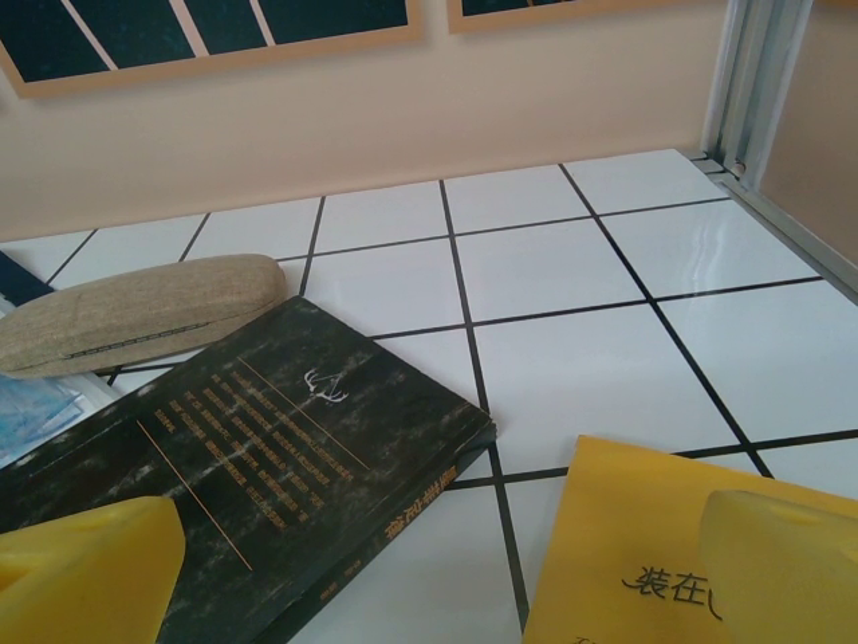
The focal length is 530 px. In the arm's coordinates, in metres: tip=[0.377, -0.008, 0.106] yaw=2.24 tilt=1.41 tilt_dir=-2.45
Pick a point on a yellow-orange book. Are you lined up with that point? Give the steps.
Yellow-orange book: pixel (644, 550)
Spot straight below the gripper: below the image
Gap right in the image ~ 0.057 m
Gap up in the image ~ 0.038 m
Image right, in the arm's axes = (cos(yaw), sin(yaw)) = (cos(2.24), sin(2.24)) = (-0.620, 0.784)
Image up, in the arm's axes = (-sin(yaw), cos(yaw)) = (-0.784, -0.620)
Move = gap right * image right + gap up * image up = 0.057 * (-0.620, 0.784) + 0.038 * (-0.784, -0.620) = (-0.065, 0.021) m
Target = tip + move = (0.377, -0.008) + (-0.065, 0.021) = (0.312, 0.013) m
Distance to move = sqrt((-0.065)**2 + 0.021**2) = 0.068 m
Lined up (within 0.02 m)? 0.068 >= 0.02, so no
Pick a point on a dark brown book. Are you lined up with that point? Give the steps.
Dark brown book: pixel (268, 470)
Spot straight below the gripper: below the image
Gap right in the image ~ -0.075 m
Gap up in the image ~ 0.081 m
Image right, in the arm's axes = (cos(yaw), sin(yaw)) = (cos(2.24), sin(2.24)) = (-0.620, 0.784)
Image up, in the arm's axes = (-sin(yaw), cos(yaw)) = (-0.784, -0.620)
Move = gap right * image right + gap up * image up = -0.075 * (-0.620, 0.784) + 0.081 * (-0.784, -0.620) = (-0.017, -0.109) m
Target = tip + move = (0.377, -0.008) + (-0.017, -0.109) = (0.360, -0.117) m
Distance to move = sqrt((-0.017)**2 + (-0.109)**2) = 0.110 m
Lined up (within 0.02 m)? 0.110 >= 0.02, so no
